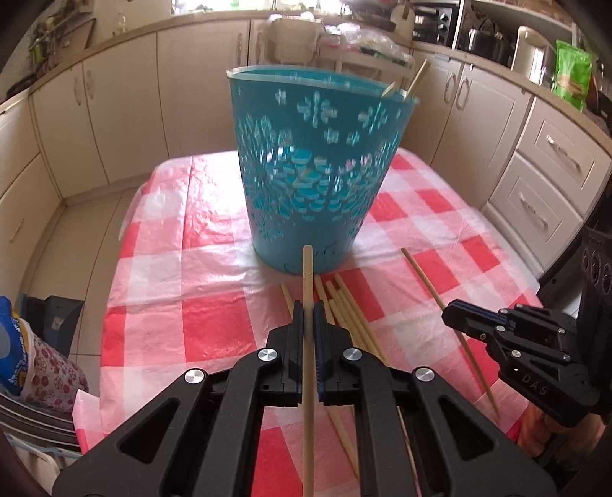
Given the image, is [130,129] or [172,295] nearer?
[172,295]

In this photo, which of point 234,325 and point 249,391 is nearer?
point 249,391

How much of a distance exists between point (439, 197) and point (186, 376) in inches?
15.80

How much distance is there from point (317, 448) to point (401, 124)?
0.688ft

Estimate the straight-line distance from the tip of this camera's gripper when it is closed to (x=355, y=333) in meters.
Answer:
0.069

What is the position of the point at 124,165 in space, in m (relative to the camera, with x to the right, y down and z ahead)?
(-0.854, -0.394, 0.827)

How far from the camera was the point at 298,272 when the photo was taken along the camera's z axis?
207mm

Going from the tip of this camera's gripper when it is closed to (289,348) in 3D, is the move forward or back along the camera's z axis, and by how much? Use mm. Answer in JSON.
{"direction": "back", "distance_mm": 47}

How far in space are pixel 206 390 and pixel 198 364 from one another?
10.0cm

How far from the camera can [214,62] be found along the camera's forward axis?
25.77 inches

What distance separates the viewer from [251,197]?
0.549 feet

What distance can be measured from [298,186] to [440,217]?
0.260m

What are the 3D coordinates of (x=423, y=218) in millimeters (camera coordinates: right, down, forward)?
(162, -41, 292)

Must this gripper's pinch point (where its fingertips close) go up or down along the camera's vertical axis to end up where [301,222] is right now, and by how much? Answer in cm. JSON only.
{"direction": "up", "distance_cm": 5.2}

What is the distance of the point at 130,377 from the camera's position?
12.1 centimetres

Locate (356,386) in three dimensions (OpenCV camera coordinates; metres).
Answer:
(0.017, 0.046, 0.068)

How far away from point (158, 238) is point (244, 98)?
0.179 metres

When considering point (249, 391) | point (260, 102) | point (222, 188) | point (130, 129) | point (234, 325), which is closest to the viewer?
point (249, 391)

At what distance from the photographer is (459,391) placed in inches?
5.53

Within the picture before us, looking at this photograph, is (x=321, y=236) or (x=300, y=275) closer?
(x=321, y=236)

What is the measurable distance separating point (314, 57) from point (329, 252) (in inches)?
33.21

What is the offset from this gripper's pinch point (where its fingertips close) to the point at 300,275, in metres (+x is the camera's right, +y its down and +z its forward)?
(-0.003, -0.011, 0.081)

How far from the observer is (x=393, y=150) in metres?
0.136

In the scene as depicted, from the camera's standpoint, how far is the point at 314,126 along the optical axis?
105 mm

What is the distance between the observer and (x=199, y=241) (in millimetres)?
223

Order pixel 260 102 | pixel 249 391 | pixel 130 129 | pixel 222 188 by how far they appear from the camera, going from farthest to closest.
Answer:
pixel 130 129 > pixel 222 188 > pixel 260 102 > pixel 249 391

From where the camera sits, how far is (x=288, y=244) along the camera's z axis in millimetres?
181
